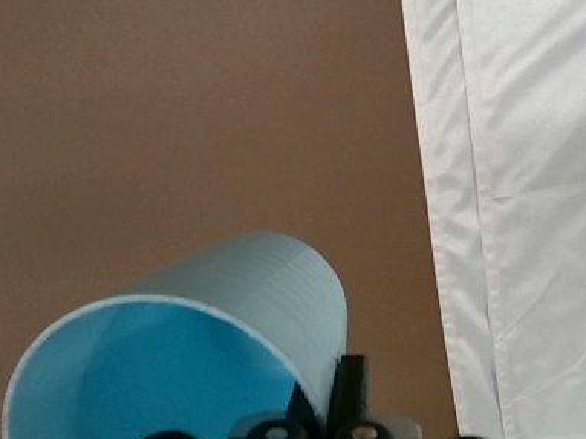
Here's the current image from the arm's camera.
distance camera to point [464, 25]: 44 centimeters
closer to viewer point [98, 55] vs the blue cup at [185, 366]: The blue cup at [185, 366]
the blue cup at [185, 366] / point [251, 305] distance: 8 centimeters
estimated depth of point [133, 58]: 53 centimeters
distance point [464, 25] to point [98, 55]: 31 centimeters
